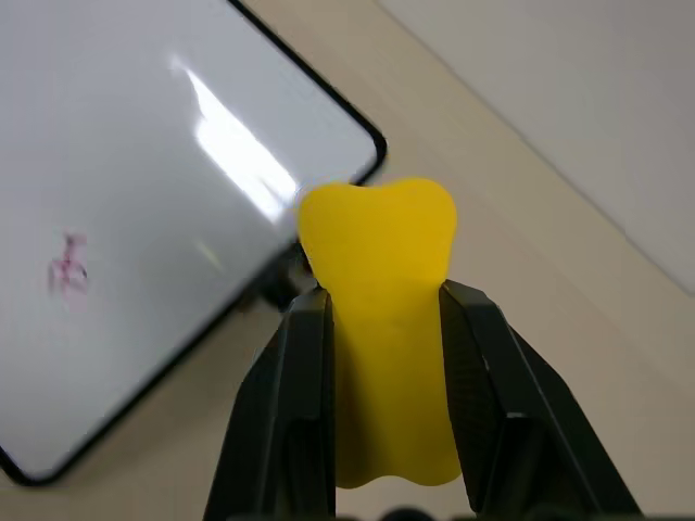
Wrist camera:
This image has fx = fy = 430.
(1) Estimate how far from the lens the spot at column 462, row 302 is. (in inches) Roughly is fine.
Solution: 3
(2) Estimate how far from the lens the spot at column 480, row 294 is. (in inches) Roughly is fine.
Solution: 3
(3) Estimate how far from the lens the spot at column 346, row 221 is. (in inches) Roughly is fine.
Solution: 4
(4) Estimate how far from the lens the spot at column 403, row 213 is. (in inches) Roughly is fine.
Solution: 4
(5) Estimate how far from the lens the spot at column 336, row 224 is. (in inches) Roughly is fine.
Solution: 4
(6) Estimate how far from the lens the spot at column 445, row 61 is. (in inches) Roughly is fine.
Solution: 11
